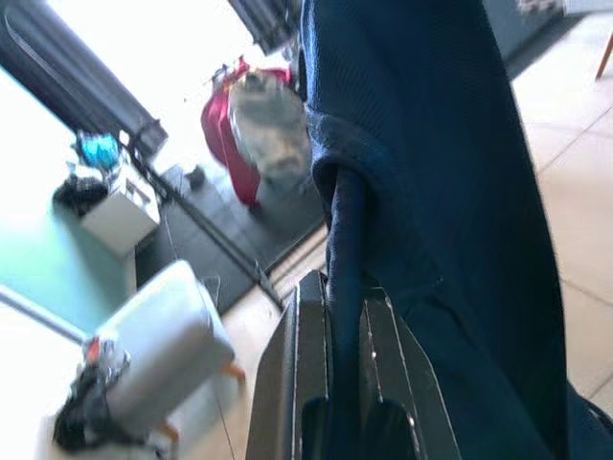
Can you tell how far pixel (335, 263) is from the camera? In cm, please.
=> 7.2 centimeters.
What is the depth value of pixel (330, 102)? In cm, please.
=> 8.8 centimeters.
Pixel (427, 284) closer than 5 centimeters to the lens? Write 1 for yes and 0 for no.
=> 0
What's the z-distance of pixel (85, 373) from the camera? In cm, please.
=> 114.9 centimeters.
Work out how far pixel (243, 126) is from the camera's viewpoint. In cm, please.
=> 106.1 centimeters.
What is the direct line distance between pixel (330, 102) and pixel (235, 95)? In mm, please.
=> 1055 millimeters.
